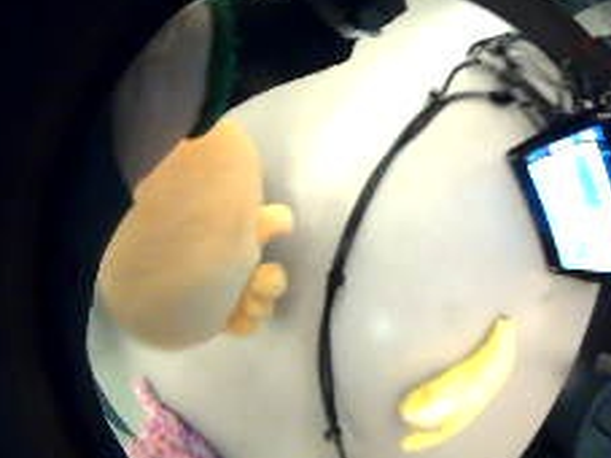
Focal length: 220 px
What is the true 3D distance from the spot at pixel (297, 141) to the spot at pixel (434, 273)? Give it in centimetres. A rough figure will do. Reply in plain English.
About 13 cm.

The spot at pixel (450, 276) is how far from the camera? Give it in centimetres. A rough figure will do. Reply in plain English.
12 cm.

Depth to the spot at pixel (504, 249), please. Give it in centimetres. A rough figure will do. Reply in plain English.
It's 11 cm away.

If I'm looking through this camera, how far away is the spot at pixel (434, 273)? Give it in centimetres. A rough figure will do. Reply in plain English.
Its depth is about 12 cm.

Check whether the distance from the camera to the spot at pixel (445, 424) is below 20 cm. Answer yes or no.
Yes.

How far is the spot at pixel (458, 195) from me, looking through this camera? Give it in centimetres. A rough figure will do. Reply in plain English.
13 cm.

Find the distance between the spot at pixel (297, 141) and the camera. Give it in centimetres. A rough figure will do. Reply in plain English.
About 15 cm.

